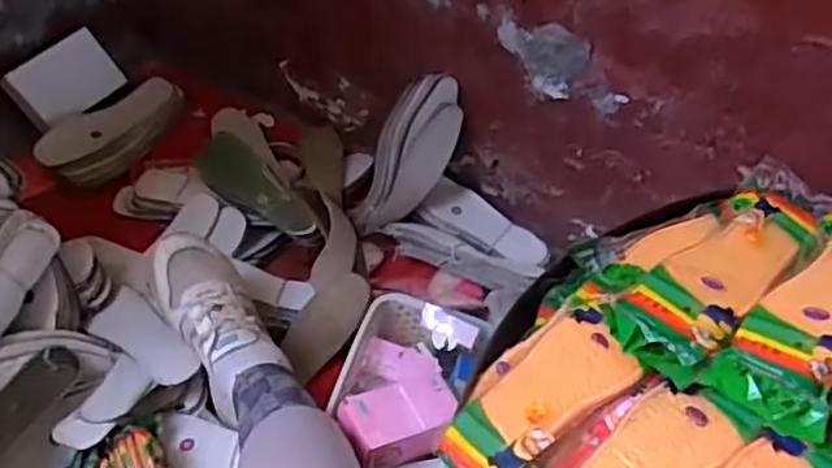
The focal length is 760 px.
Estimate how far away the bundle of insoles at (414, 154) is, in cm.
100.8
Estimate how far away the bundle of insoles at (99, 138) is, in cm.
114.5
